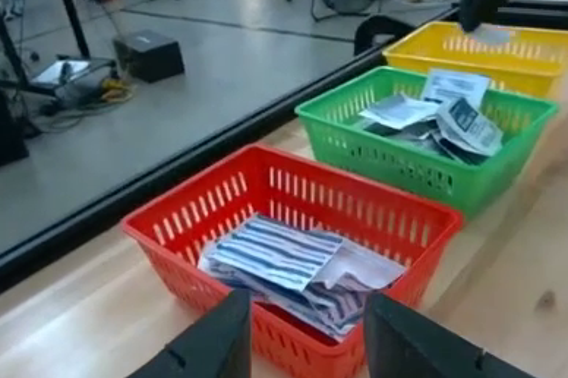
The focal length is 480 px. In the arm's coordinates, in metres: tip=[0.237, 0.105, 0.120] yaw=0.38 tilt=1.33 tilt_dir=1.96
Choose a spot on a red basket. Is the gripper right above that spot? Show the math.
Red basket: pixel (268, 182)
Where the gripper would land: below the image
Gap right in the image ≈ -0.013 m
Gap up in the image ≈ 0.207 m
Image right, in the arm's axes = (cos(yaw), sin(yaw)) = (cos(0.38), sin(0.38)) = (0.929, 0.371)
Image up, in the arm's axes = (-sin(yaw), cos(yaw)) = (-0.371, 0.929)
Move = gap right × image right + gap up × image up = -0.013 × (0.929, 0.371) + 0.207 × (-0.371, 0.929) = (-0.089, 0.187) m
New position = tip + move = (0.237, 0.105) + (-0.089, 0.187) = (0.148, 0.292) m
Length of the move = √((-0.089)² + 0.187²) = 0.207 m
Lined up (within 0.02 m)? 0.207 ≥ 0.02, so no
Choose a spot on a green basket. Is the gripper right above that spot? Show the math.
Green basket: pixel (447, 180)
Where the gripper would land: below the image
Gap right in the image ≈ 0.100 m
Gap up in the image ≈ 0.185 m
Image right, in the arm's axes = (cos(yaw), sin(yaw)) = (cos(0.38), sin(0.38)) = (0.929, 0.371)
Image up, in the arm's axes = (-sin(yaw), cos(yaw)) = (-0.371, 0.929)
Move = gap right × image right + gap up × image up = 0.100 × (0.929, 0.371) + 0.185 × (-0.371, 0.929) = (0.024, 0.209) m
New position = tip + move = (0.237, 0.105) + (0.024, 0.209) = (0.261, 0.314) m
Length of the move = √(0.024² + 0.209²) = 0.210 m
Lined up (within 0.02 m)? 0.210 ≥ 0.02, so no
